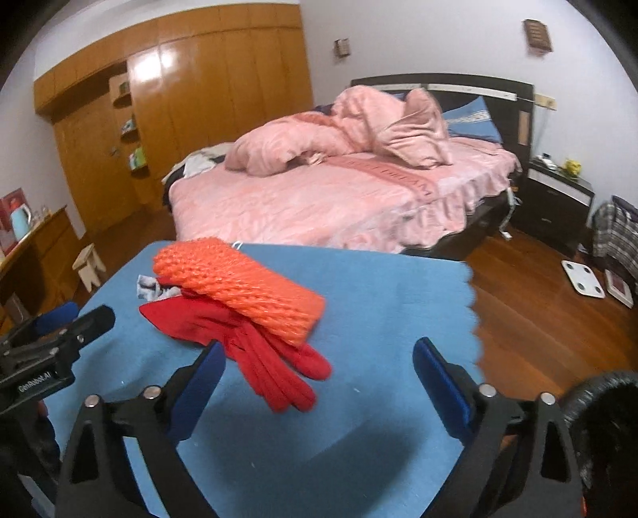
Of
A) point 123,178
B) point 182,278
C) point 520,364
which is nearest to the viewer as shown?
point 182,278

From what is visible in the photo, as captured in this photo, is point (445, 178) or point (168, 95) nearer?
point (445, 178)

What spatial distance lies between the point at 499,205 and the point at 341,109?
1.000 meters

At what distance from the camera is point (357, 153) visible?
3.356 feet

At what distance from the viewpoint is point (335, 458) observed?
13.2cm

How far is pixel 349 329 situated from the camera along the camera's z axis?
0.733 ft

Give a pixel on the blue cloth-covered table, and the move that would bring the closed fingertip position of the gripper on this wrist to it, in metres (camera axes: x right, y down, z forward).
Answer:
(379, 287), offset (0.064, -0.020, 0.133)

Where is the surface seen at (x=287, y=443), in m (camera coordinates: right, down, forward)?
(-0.023, 0.123, 0.144)

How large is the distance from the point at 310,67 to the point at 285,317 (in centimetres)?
372.6

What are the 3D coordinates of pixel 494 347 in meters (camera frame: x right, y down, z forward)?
(0.620, 0.266, 0.675)

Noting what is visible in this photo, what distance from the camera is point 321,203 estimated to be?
23.72 inches

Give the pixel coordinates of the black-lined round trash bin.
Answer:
(606, 403)

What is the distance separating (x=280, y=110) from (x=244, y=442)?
3.446 meters

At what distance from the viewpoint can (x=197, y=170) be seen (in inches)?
48.35

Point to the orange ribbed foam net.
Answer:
(239, 281)

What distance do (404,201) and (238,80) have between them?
2.906 meters

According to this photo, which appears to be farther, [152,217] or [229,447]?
[152,217]

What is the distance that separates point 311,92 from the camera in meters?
2.764

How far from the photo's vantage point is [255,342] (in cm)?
17.7

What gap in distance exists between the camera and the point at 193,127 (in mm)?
2197
